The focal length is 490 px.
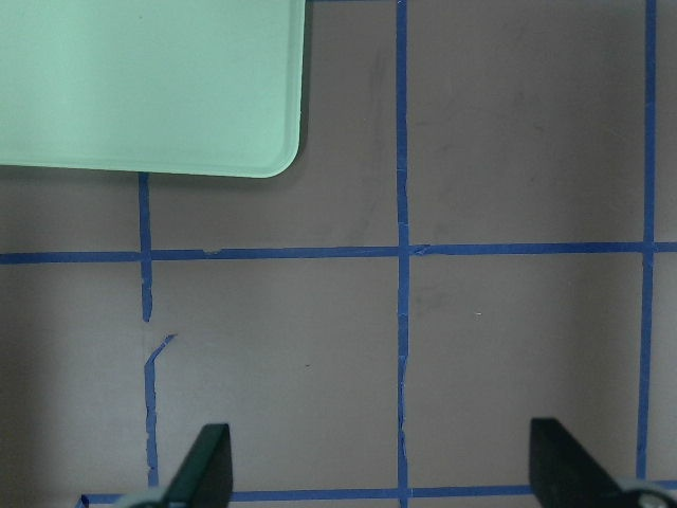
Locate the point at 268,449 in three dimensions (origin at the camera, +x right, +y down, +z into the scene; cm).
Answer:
(-6.9, 18.7, 47.5)

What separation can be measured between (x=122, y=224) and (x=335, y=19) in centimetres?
27.5

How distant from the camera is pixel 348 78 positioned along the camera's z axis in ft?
1.49

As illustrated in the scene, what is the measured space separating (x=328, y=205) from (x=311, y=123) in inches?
3.07

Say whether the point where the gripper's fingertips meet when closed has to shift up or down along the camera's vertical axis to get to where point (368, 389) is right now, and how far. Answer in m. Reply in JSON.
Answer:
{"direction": "down", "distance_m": 0.072}

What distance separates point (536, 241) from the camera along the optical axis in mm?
468

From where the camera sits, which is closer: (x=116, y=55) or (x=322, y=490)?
(x=116, y=55)

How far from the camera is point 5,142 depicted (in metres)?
0.45

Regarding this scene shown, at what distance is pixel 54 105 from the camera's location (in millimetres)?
450

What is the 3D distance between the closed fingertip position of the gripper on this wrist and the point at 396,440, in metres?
0.34

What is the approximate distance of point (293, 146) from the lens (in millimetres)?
453

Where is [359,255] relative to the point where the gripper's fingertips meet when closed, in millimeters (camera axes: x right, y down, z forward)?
(6, -58, 305)

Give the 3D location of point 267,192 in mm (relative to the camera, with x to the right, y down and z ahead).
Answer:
(-68, -60, 460)

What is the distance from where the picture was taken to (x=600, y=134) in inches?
18.19

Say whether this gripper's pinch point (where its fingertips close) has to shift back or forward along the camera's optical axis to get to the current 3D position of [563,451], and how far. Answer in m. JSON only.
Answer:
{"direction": "back", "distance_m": 0.036}

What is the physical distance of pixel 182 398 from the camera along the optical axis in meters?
0.47

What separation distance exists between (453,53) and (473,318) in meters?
0.25

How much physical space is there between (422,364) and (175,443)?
251mm

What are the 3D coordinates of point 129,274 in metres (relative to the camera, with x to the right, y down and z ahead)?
(-0.198, 0.018, 0.461)

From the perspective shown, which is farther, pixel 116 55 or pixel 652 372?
pixel 652 372

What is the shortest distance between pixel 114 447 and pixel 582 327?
1.527 feet

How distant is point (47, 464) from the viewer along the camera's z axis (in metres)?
0.47

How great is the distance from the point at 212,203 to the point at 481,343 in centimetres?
28.9

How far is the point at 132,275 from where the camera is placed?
46.2cm
